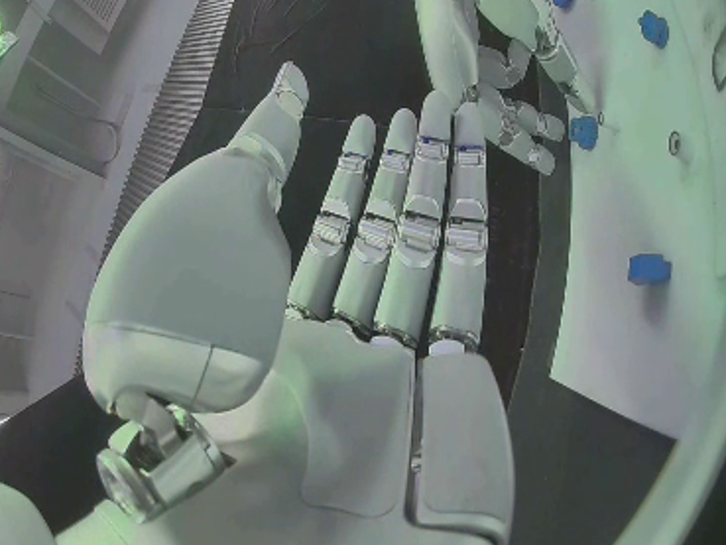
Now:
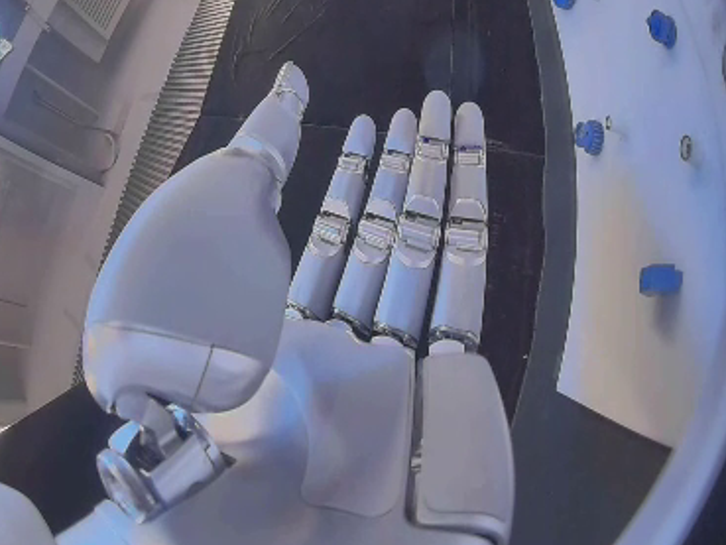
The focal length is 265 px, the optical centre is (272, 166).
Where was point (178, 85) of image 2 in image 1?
[179, 77]
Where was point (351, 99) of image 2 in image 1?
[351, 97]
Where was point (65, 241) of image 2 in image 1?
[67, 232]
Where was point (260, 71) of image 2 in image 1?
[262, 64]
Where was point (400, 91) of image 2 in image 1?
[400, 90]
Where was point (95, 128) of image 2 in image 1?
[97, 120]
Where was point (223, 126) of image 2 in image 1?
[224, 119]
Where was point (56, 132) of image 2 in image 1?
[57, 124]
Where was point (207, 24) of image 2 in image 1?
[209, 16]
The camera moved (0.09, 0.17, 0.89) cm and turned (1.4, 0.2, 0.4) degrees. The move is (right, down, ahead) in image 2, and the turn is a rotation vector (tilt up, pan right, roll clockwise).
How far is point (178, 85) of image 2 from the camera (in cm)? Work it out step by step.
Same point in image 1: (179, 77)
Lens distortion: too large to triangulate
Estimated depth ≈ 143.6 cm
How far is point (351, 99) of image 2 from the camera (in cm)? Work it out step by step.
Same point in image 1: (351, 97)
Lens distortion: too large to triangulate
Estimated depth ≈ 81.3 cm
